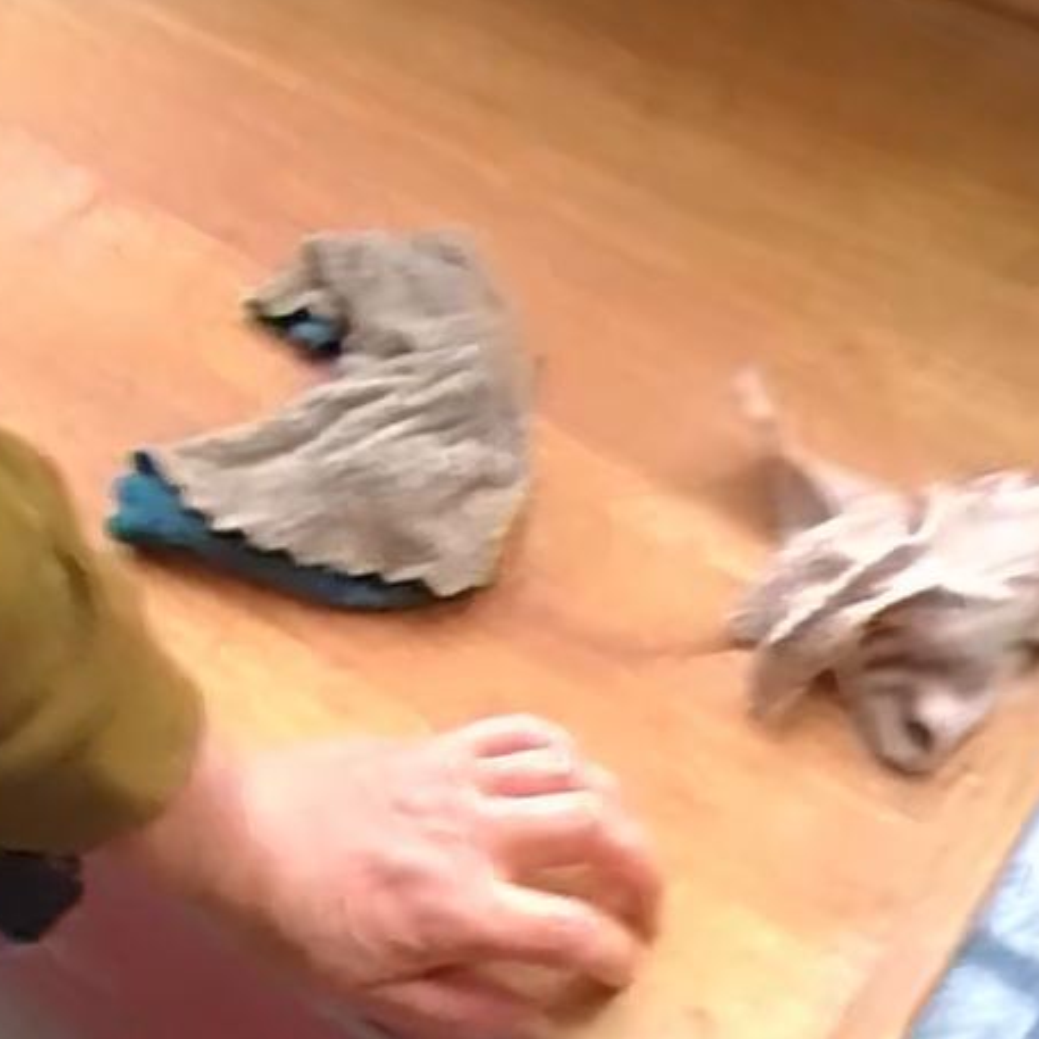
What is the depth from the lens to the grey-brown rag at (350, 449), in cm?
67.1
